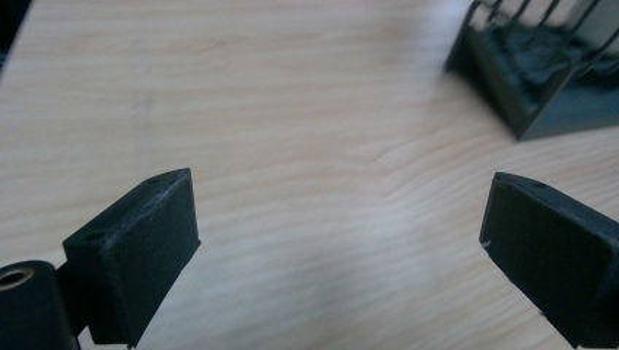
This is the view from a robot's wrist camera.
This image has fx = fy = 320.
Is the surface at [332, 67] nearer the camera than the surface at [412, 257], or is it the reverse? The surface at [412, 257].
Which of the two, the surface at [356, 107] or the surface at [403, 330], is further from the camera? The surface at [356, 107].
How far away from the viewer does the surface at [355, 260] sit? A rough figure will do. Roughly 14 centimetres.
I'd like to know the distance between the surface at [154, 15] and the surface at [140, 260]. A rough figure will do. Roughly 29 centimetres.
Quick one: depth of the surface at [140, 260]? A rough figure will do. Roughly 7 centimetres.
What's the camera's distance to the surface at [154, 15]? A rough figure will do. Roughly 28 centimetres.
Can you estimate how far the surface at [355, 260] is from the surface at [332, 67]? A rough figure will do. Roughly 17 centimetres.
